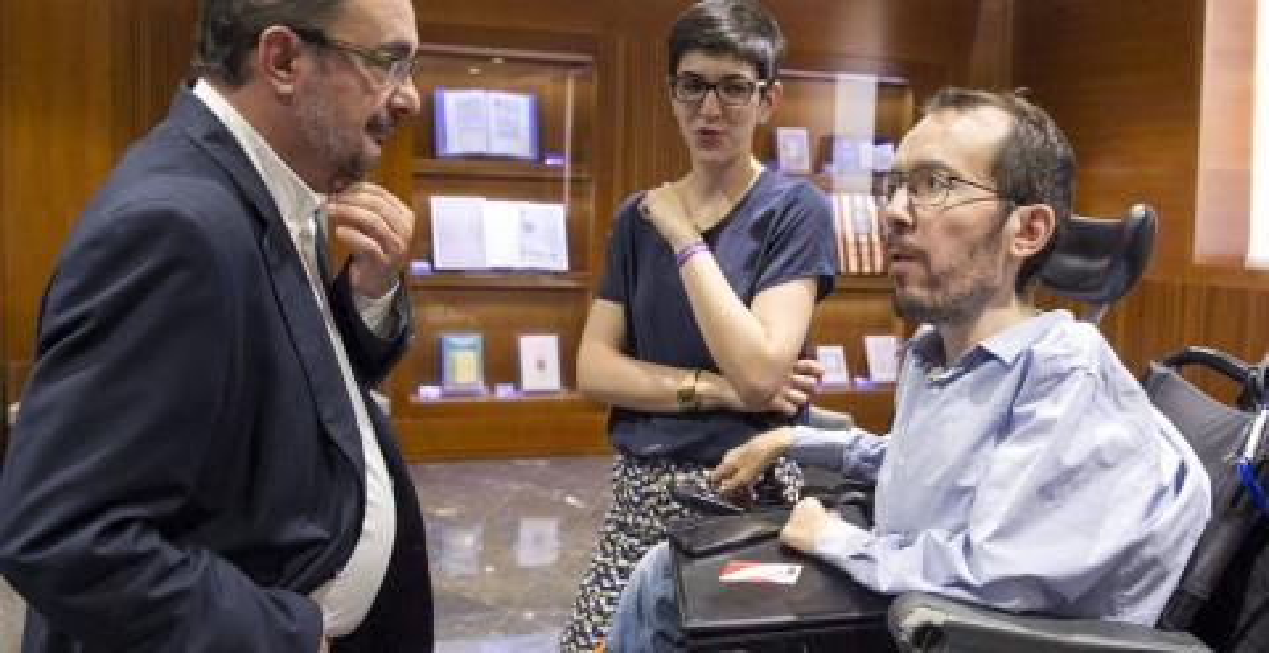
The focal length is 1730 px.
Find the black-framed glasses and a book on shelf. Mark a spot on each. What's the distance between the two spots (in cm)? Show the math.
Black-framed glasses: pixel (368, 54), depth ≈ 150.4 cm
Book on shelf: pixel (498, 233), depth ≈ 474.0 cm
Difference across the image ≈ 14.3 cm
Depth difference = 474.0 − 150.4 = 323.6 cm
Total distance = √(difference across the image² + depth difference²) = √(14.3² + 323.6²) = 323.9 cm
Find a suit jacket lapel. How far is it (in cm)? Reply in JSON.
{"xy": [281, 278], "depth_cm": 145.3}
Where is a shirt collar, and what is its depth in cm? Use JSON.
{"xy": [987, 347], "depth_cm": 174.9}
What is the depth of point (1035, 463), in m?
1.651
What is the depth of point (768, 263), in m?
1.927
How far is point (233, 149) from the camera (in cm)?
147.0
